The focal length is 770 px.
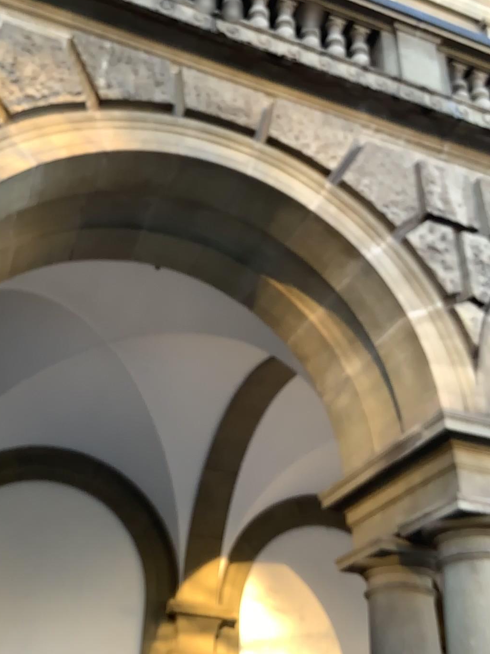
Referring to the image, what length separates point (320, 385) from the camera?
4.98 m

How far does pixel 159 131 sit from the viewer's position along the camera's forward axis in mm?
4114

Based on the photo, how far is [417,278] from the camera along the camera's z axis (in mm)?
4285

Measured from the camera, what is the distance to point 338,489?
462 centimetres

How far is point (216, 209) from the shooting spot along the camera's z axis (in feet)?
14.8

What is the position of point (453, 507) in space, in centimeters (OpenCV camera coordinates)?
(98, 85, 366)

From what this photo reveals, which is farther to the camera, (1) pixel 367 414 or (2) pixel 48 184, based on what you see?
(1) pixel 367 414

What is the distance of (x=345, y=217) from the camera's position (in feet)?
14.2

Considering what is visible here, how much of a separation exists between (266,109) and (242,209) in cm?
60

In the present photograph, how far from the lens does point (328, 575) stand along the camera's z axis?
453 cm

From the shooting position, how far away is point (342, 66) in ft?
15.5

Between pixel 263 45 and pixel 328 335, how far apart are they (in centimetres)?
179

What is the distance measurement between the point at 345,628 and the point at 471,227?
7.89ft

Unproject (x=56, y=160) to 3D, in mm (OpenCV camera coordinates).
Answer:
(-928, -819, 3749)

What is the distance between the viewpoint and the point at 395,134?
16.0ft

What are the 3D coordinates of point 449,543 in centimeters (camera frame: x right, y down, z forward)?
(95, 100, 363)

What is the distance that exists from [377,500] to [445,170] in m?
2.06

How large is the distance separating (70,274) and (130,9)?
1.62 metres

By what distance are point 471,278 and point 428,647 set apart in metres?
1.99
